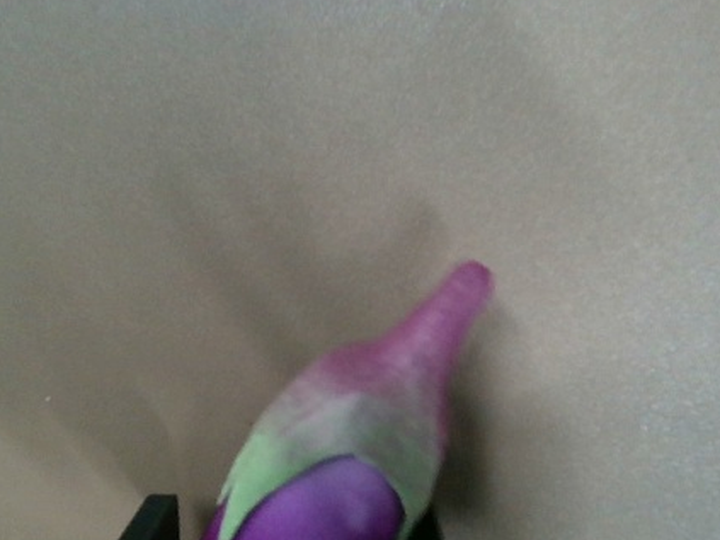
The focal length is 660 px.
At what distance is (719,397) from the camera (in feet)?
0.43

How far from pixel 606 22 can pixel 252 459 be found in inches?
4.20

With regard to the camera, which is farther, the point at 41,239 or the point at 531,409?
the point at 41,239

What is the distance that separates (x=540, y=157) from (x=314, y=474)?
75 mm

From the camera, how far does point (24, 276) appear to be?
0.530 ft

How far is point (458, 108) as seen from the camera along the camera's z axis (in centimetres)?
13.6

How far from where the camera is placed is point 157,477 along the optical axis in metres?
0.16

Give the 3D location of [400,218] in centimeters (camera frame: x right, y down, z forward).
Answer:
(0.8, -1.1, 14.0)

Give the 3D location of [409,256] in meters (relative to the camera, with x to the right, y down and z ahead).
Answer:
(0.010, -0.003, 0.141)

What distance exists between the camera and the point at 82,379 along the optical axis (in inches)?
6.34

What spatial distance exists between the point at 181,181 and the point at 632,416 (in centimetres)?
10.9

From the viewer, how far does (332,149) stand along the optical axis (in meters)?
0.14

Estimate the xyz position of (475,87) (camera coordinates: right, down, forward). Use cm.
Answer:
(2.3, -3.6, 13.5)

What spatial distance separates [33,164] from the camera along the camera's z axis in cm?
15.8

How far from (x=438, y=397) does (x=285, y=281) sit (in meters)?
0.04

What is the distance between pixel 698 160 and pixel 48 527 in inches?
6.93

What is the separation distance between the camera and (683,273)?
0.426 ft

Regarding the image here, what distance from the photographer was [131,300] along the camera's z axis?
15.6cm

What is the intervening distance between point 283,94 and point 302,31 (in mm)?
13

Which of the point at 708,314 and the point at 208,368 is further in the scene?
the point at 208,368

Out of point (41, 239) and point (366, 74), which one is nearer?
point (366, 74)
